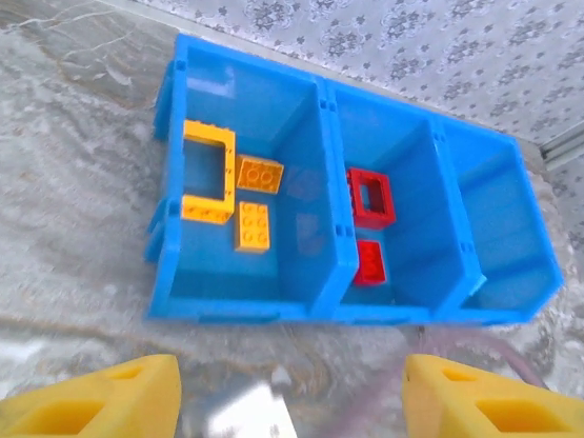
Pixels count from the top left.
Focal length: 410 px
> What's the z-distance of the bin located at (x=248, y=307) from the camera?
approximately 353 mm
> From the camera's point of view, how much farther is the spot at (x=415, y=36) than the spot at (x=159, y=377)?
approximately 511 mm
> The spot at (x=451, y=305) is it farther from camera than the spot at (x=365, y=42)? Write 1 for yes and 0 for no.
0
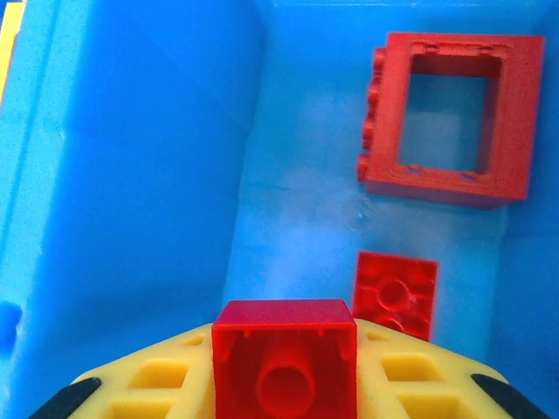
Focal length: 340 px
> What's the z-distance of the spot at (x=231, y=152) from the camera?
approximately 166 mm
> From the camera's point of view, how much farther is the flat red brick located at (x=395, y=292) than the small red brick located at (x=285, y=356)?
approximately 72 mm
> The spot at (x=40, y=104) is it farther from camera than the spot at (x=128, y=198)? Write 1 for yes and 0 for no.
0
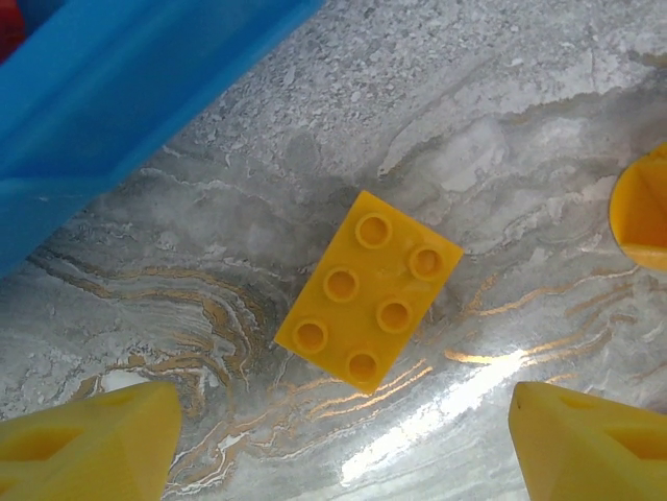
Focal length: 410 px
> What's the z-distance of the spot at (x=606, y=343) from the camera?
approximately 129 mm
> From the camera's point of view, how much farther is the spot at (x=136, y=260) than the bin located at (x=125, y=84)?
approximately 52 mm
> The spot at (x=40, y=133) is it farther from camera than the spot at (x=492, y=230)? Write 1 for yes and 0 for no.
0
